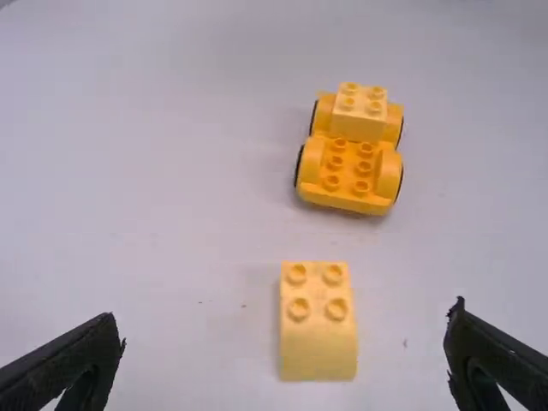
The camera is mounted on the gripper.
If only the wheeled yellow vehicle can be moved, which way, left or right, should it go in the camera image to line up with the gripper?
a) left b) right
a
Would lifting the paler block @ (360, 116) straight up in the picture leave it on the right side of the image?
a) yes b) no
a
